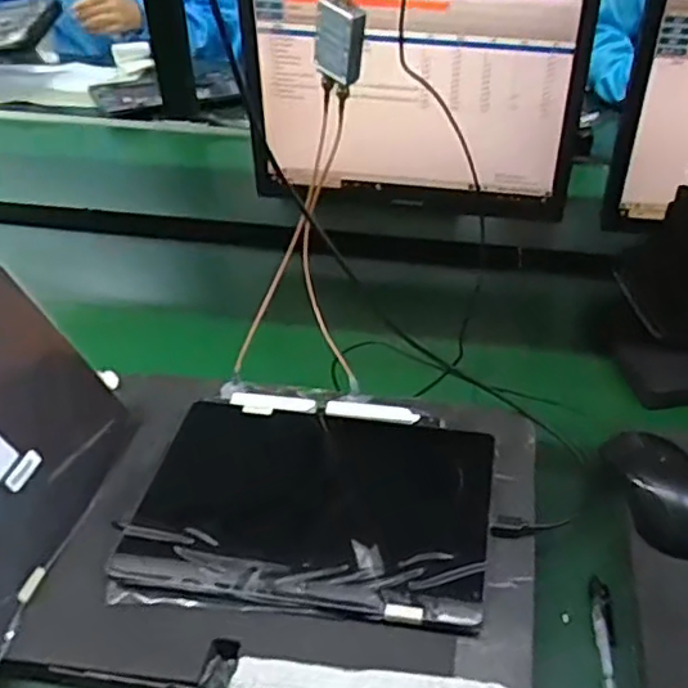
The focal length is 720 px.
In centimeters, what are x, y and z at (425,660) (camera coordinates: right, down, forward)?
(5.1, 19.9, 44.5)

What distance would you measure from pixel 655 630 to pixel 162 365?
0.722 meters

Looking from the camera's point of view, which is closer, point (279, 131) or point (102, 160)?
point (279, 131)

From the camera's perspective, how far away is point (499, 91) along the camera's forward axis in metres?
0.749

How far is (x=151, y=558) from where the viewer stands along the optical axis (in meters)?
0.508

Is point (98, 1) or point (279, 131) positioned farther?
point (98, 1)

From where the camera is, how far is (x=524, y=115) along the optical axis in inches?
29.74

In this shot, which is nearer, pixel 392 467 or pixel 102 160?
pixel 392 467

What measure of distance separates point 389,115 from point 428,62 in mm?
74

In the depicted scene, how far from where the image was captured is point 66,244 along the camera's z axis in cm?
128.5

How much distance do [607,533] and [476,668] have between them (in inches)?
5.73

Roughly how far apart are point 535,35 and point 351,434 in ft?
1.471

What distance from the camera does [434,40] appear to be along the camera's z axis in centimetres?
74.1

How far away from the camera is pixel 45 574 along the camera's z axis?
1.657 feet

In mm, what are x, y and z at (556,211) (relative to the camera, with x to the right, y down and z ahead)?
(244, -152, 810)

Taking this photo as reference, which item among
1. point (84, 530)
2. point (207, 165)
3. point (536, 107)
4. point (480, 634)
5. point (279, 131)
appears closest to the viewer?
point (480, 634)

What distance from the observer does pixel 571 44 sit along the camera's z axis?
2.280 ft

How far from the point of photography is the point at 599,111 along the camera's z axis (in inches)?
42.95

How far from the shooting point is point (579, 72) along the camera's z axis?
71.3 centimetres

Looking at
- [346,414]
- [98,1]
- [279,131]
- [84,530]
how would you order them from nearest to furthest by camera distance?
[84,530]
[346,414]
[279,131]
[98,1]

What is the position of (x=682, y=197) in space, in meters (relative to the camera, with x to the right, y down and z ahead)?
(0.359, -0.156, 0.737)

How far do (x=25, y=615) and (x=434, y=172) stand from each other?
22.49 inches

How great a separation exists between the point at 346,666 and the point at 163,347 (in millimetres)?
641
